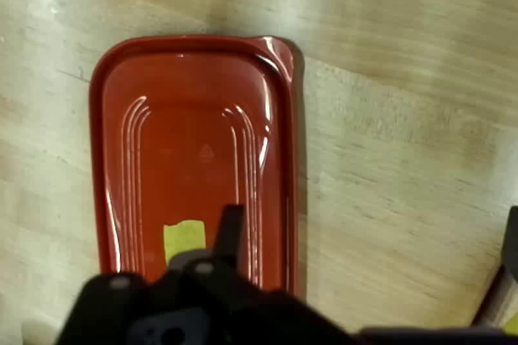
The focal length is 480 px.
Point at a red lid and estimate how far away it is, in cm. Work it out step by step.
Pixel: (192, 92)
Edge pixels: (192, 36), (194, 246)
Size in pixels = √((194 - 192)² + (246 - 36)²) = 210 px
Actual size ≈ 11.3 cm
Depth = focal length · actual size / size in pixels = 480 · 11.3 / 210 = 25.8 cm
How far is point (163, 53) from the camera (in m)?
0.242
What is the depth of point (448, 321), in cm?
25.2
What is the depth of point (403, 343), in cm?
9.3
